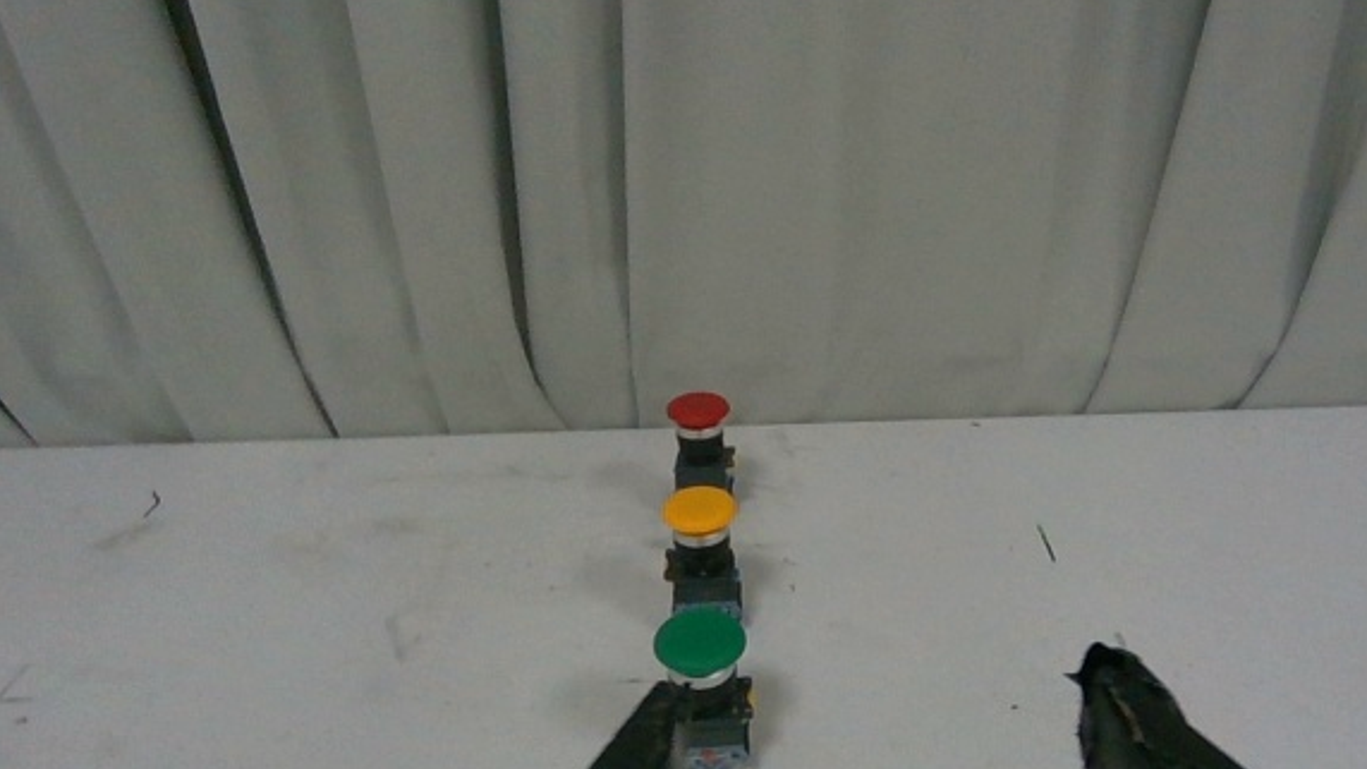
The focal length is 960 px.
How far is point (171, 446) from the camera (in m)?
0.713
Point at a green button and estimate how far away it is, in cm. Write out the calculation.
Position in the image: (702, 640)
Edge pixels: (654, 642), (745, 642)
Apparent size = 745 - 654 = 91 px
True size ≈ 3.8 cm
Distance from the camera = focal length * true size / apparent size = 960 * 3.8 / 91 = 40.1 cm
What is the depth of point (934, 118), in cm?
57.4
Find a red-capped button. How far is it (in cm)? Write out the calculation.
Position in the image: (697, 408)
Edge pixels: (669, 415), (728, 406)
Apparent size = sqrt((728 - 669)^2 + (415 - 406)^2) = 60 px
True size ≈ 3.6 cm
Distance from the camera = focal length * true size / apparent size = 960 * 3.6 / 60 = 57.6 cm
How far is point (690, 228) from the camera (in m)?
0.611
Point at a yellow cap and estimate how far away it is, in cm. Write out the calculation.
Position in the image: (697, 509)
Edge pixels: (664, 511), (736, 511)
Apparent size = 736 - 664 = 72 px
True size ≈ 3.6 cm
Distance from the camera = focal length * true size / apparent size = 960 * 3.6 / 72 = 48.0 cm
